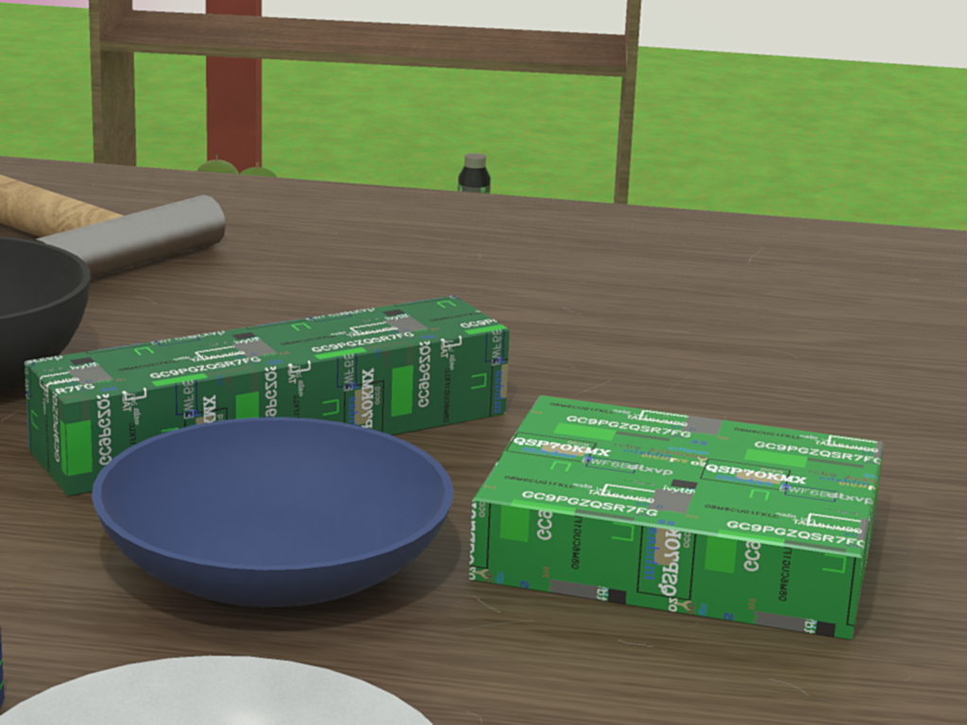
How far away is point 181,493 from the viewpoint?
0.751 m

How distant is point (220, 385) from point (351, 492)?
0.239ft

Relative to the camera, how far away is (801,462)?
2.461 ft

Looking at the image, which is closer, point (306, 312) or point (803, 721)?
point (803, 721)

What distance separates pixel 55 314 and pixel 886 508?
1.140 ft

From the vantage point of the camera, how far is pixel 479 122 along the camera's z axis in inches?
172.58

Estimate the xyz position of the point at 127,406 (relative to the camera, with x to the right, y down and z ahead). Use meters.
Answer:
(-0.137, 0.017, 0.772)

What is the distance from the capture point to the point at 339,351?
2.684ft

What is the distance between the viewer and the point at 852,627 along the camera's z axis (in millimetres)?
689

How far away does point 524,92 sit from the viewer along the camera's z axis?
183.35 inches

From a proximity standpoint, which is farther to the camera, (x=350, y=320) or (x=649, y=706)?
(x=350, y=320)

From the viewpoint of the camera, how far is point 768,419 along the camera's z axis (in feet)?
2.862

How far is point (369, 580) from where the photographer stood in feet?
2.224

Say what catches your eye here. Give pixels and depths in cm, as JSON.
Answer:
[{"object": "box", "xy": [269, 378], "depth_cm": 80.0}, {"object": "hammer", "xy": [110, 230], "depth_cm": 100.2}]

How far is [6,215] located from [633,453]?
1.483 feet

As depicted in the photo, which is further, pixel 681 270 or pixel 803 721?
pixel 681 270

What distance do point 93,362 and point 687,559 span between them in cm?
25.5

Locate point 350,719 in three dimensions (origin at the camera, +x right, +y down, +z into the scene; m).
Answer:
(-0.040, 0.107, 0.603)
